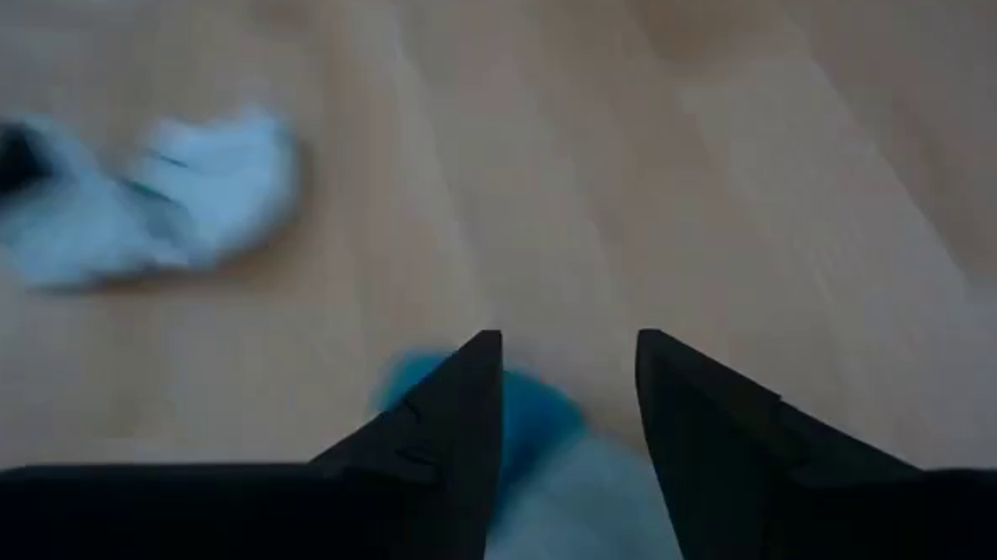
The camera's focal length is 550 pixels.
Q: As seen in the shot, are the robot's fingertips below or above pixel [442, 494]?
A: Above.
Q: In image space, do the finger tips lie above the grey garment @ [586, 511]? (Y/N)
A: Y.
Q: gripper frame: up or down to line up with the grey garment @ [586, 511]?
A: down
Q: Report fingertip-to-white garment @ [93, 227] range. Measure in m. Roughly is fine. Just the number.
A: 0.20
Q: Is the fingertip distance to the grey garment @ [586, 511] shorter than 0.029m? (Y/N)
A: N.
